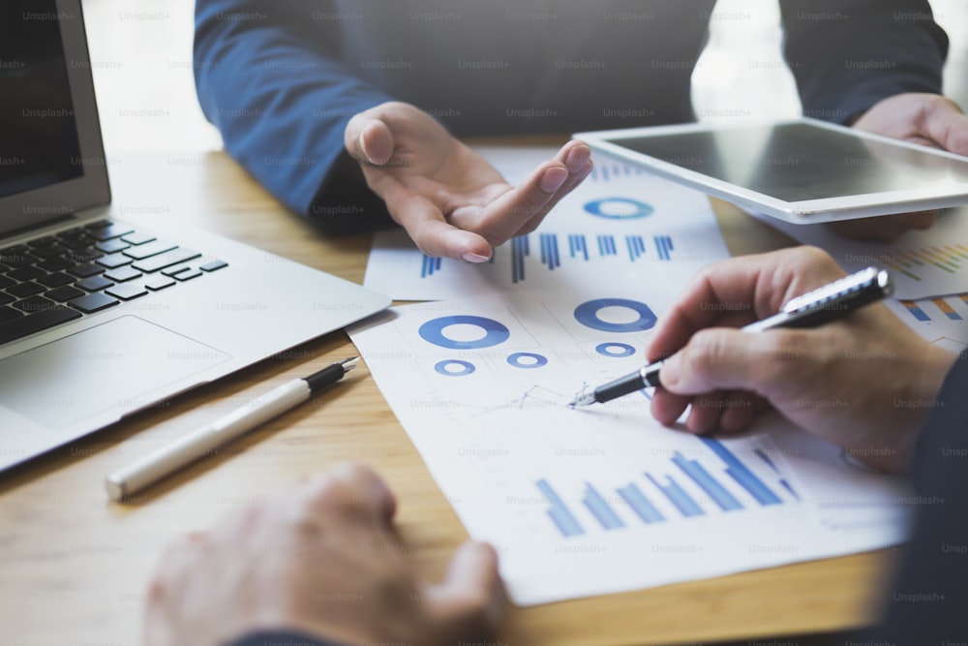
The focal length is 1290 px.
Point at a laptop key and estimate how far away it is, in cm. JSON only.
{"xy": [166, 260], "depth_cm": 72.5}
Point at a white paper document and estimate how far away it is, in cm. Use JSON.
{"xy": [602, 453], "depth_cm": 58.7}
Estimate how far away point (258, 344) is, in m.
0.66
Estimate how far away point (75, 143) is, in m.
0.77
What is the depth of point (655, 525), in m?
0.54
